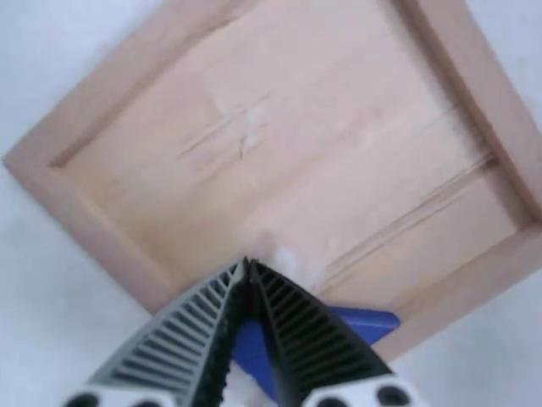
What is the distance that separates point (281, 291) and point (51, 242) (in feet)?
0.243

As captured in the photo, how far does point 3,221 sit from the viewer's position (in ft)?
0.390

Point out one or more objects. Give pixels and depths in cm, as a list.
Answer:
- square wooden tray (77, 213): 11.9 cm

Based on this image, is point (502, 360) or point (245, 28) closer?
point (245, 28)

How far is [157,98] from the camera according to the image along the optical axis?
11.0cm

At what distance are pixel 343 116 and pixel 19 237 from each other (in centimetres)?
10.6

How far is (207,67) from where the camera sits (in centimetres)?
10.8

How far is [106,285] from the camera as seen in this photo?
0.409 ft

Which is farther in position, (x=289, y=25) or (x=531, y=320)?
(x=531, y=320)

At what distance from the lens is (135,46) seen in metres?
0.105

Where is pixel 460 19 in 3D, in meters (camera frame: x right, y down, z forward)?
(0.050, -0.049, 0.102)

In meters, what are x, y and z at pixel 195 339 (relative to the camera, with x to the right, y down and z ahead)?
(-0.018, 0.032, 0.091)

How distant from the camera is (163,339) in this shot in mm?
91

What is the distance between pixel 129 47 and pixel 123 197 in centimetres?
4.4

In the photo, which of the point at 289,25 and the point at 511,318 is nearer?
the point at 289,25

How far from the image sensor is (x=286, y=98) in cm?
11.0

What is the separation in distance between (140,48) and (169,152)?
0.029m

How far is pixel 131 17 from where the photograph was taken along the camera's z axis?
0.338ft
